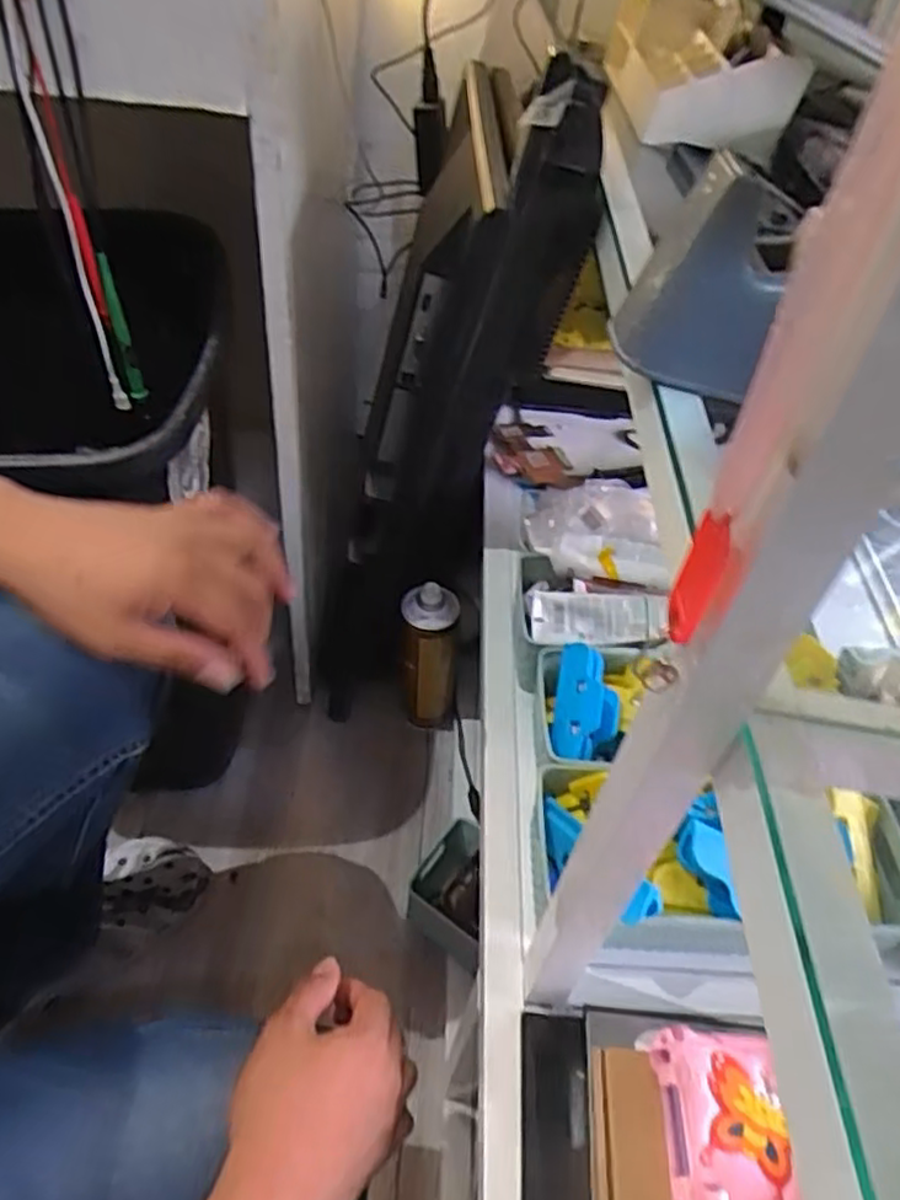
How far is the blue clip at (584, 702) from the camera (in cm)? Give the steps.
Edges: (595, 648), (578, 760)
True size ≈ 8.3 cm
Size in pixels = √((595 - 578)² + (760 - 648)²) = 113 px
Focal length ≈ 790 px
Distance from the camera = focal length × true size / size in pixels = 790 × 8.3 / 113 = 58.0 cm
